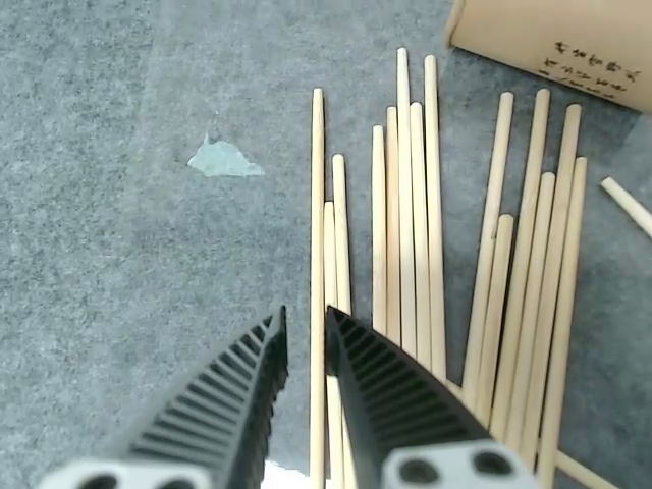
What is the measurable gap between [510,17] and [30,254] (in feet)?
0.795

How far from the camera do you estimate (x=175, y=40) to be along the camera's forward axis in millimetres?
246

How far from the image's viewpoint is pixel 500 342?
0.596ft

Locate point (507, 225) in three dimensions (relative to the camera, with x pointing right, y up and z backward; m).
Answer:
(0.076, 0.008, -0.190)

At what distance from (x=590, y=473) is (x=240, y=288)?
15.3cm

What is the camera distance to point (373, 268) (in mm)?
199

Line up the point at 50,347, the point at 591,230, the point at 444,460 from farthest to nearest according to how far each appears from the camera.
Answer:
the point at 50,347 → the point at 591,230 → the point at 444,460

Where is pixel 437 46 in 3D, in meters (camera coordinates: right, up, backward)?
(0.054, 0.094, -0.219)

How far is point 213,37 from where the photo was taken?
0.243 m

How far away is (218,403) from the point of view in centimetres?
9.2

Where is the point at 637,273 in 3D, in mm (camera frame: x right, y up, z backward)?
(124, -11, -182)

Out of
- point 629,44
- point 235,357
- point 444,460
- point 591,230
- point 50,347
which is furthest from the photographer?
point 50,347

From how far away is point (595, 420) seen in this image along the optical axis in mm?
173

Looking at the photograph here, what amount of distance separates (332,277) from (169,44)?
0.514 feet

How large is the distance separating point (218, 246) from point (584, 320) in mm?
158

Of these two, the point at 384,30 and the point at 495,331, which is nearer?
the point at 495,331

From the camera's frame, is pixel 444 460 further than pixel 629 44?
No

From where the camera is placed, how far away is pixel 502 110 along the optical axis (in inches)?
8.03

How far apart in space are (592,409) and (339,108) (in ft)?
0.540

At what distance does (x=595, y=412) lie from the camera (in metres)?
0.173

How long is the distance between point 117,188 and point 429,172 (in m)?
0.152

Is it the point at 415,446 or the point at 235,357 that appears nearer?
the point at 415,446

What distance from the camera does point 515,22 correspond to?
17.6 centimetres
